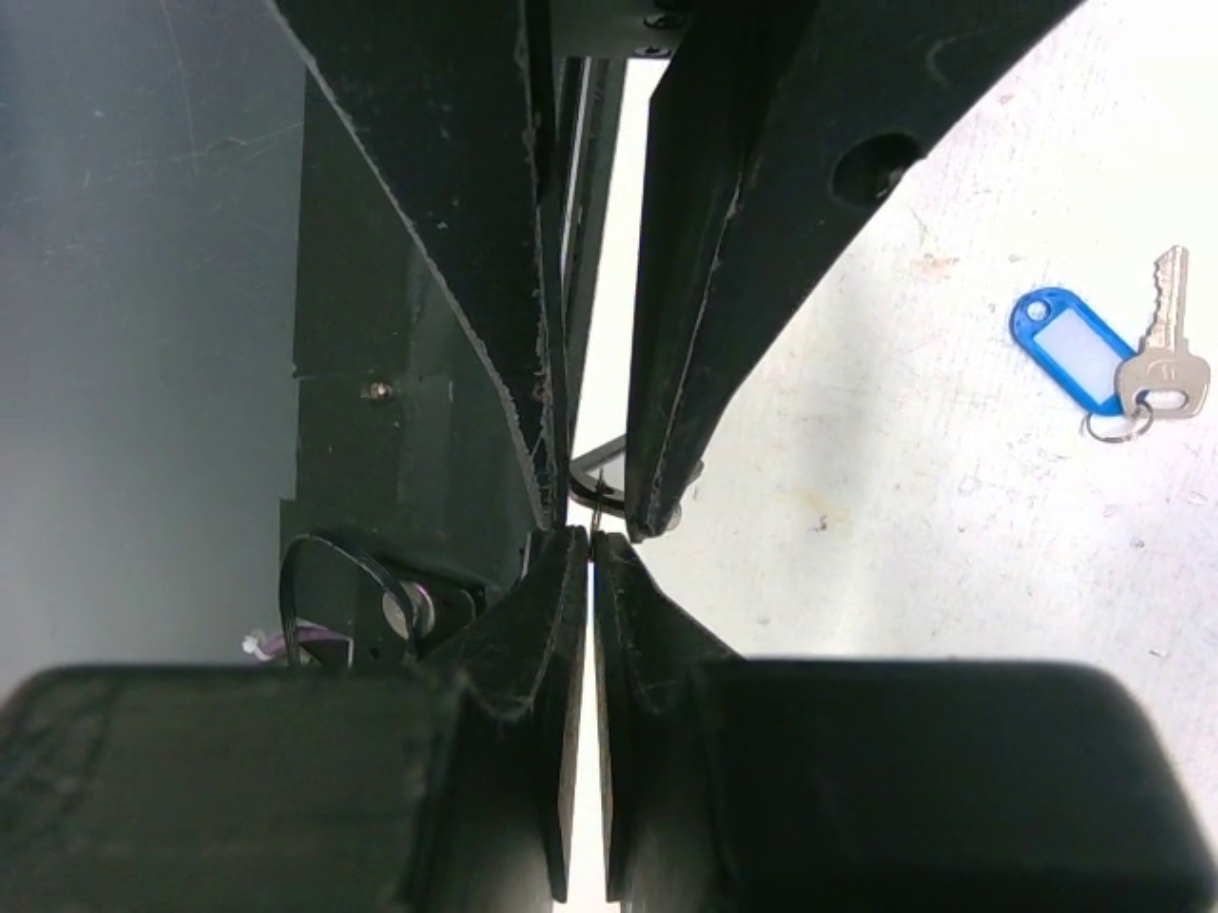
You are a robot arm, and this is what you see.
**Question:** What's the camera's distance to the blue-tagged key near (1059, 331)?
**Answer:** 24.1 cm

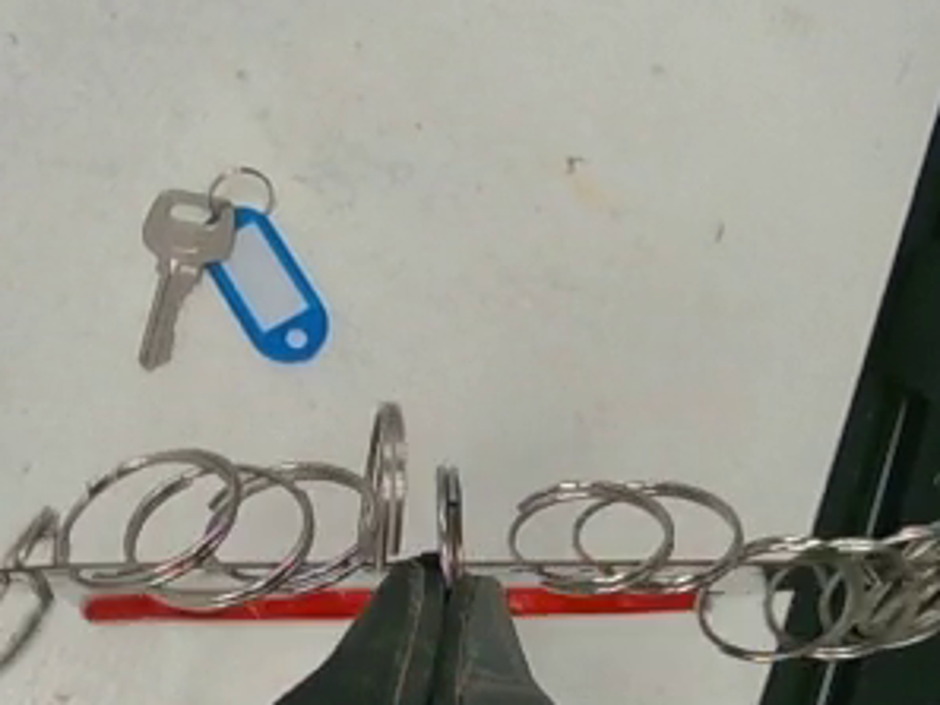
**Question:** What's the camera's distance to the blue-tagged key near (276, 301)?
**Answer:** 34.5 cm

